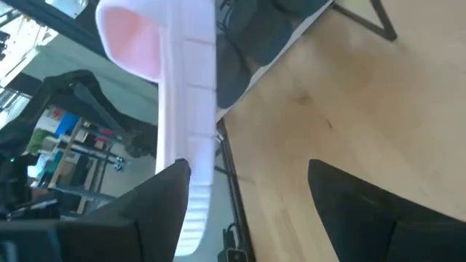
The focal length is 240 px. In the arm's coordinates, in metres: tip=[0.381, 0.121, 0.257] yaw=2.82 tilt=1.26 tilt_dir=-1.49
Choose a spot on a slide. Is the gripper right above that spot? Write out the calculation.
Slide: at (191, 94)
Where the gripper would land: (442, 257)
Gap right in the image ~ -0.010 m
Gap up in the image ~ 0.036 m
Image right, in the arm's axes = (cos(yaw), sin(yaw)) = (cos(2.82), sin(2.82)) = (-0.949, 0.316)
Image up, in the arm's axes = (-sin(yaw), cos(yaw)) = (-0.316, -0.949)
Move = gap right * image right + gap up * image up = -0.010 * (-0.949, 0.316) + 0.036 * (-0.316, -0.949) = (-0.002, -0.037) m
Goal = tip + move = (0.381, 0.121) + (-0.002, -0.037) = (0.379, 0.084) m
Length of the move = sqrt((-0.002)**2 + (-0.037)**2) = 0.037 m
Lined up (within 0.02 m)? 0.037 >= 0.02, so no
